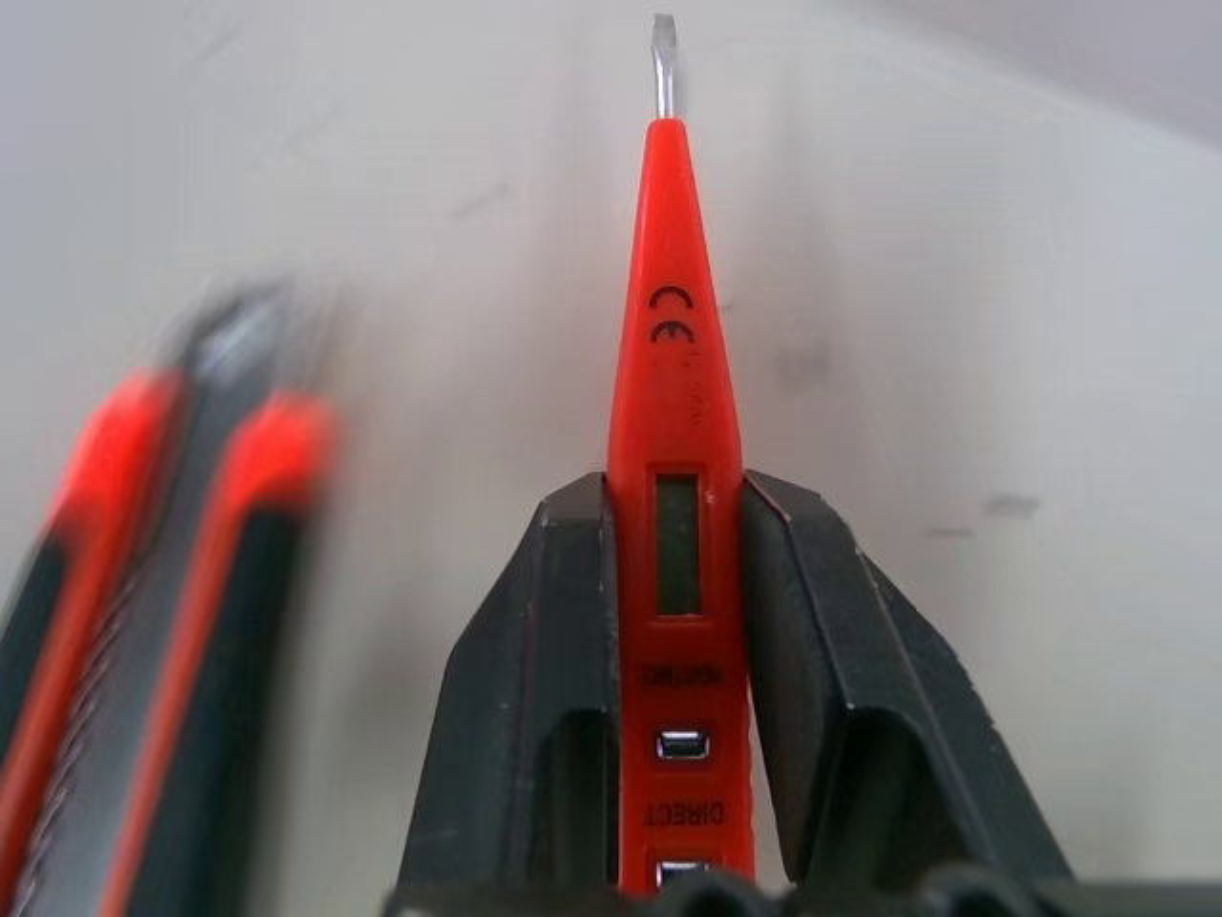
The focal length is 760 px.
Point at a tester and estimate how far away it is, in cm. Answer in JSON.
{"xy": [673, 438], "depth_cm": 8.8}
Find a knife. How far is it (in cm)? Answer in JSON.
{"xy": [161, 629], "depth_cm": 9.5}
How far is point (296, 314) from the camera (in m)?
0.116
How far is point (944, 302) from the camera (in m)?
0.124
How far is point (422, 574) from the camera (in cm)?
10.5
